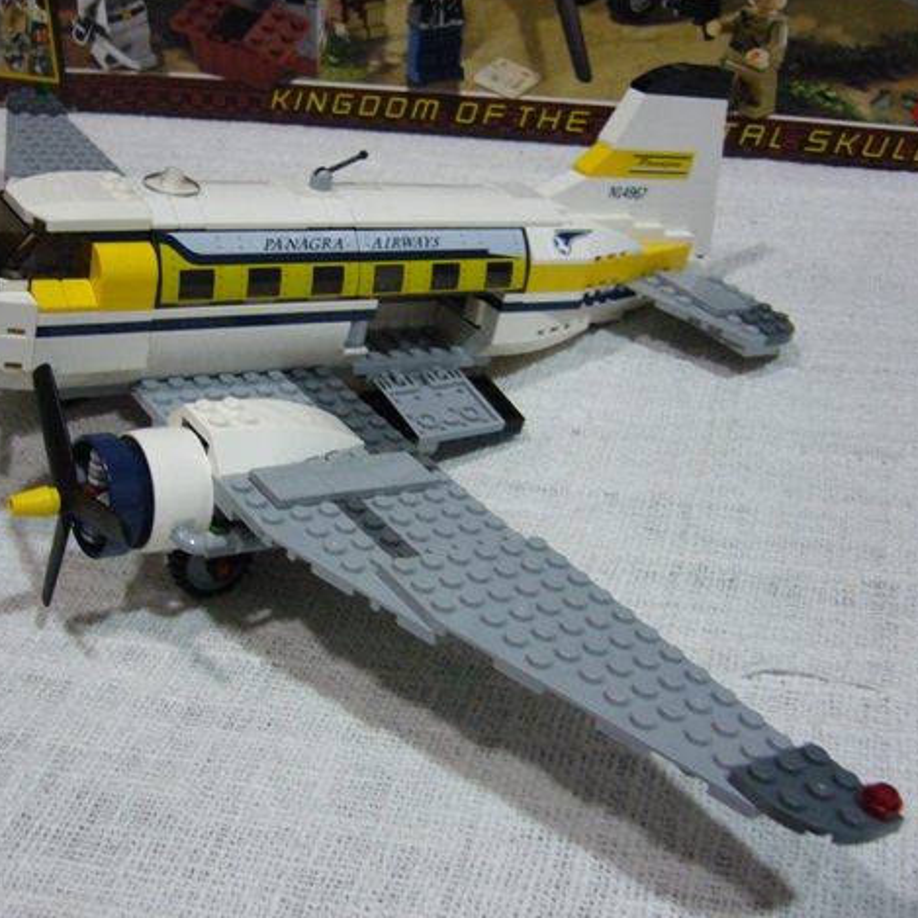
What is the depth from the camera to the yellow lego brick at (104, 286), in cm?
33.3
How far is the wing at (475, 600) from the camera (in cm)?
29.7
